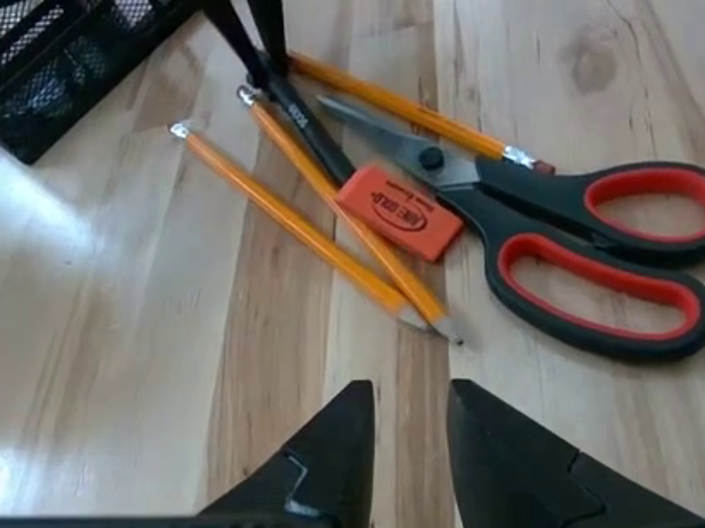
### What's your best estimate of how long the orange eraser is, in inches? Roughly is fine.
2

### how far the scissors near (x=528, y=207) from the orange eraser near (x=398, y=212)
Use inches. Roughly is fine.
2

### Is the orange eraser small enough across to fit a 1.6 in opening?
yes

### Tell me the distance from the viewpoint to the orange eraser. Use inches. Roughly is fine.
8

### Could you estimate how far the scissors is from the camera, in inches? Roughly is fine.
8

